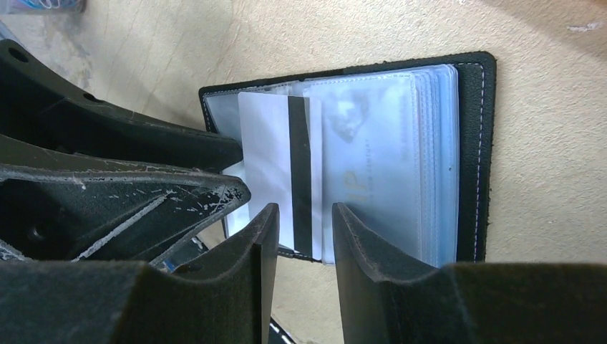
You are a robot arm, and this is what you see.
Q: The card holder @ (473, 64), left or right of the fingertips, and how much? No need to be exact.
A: 6 centimetres to the right.
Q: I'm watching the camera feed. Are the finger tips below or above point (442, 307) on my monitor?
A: Above.
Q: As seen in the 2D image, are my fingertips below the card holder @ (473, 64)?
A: Yes.
